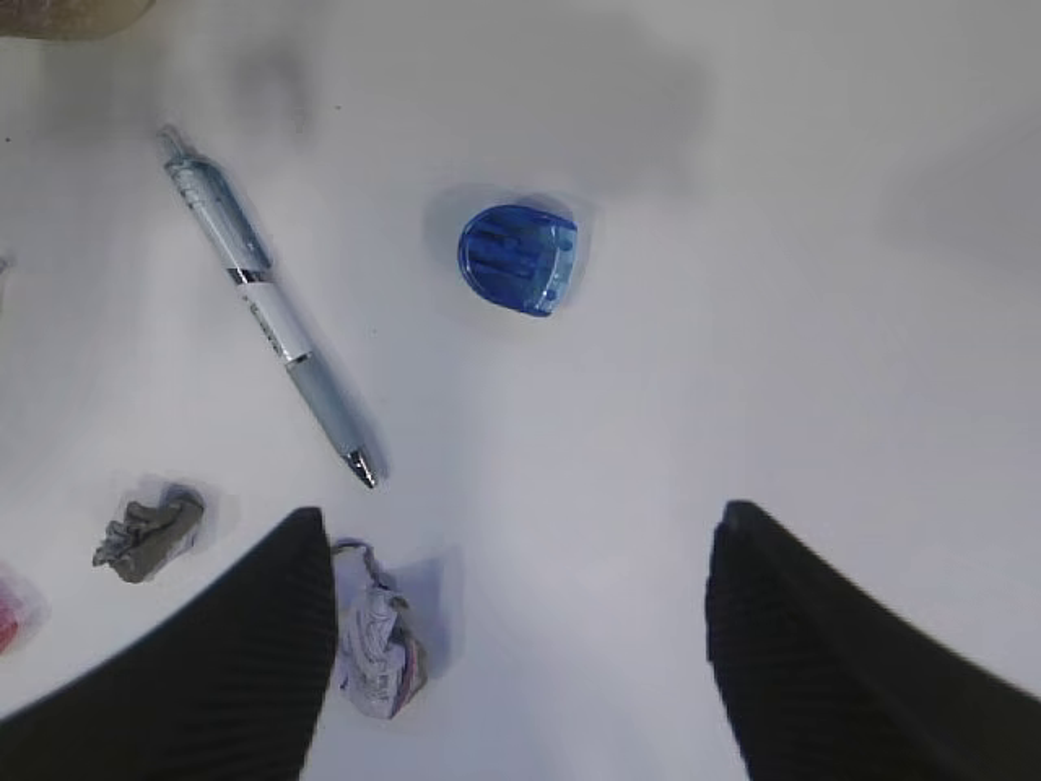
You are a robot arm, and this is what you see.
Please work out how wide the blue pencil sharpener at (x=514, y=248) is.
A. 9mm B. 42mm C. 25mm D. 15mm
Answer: B
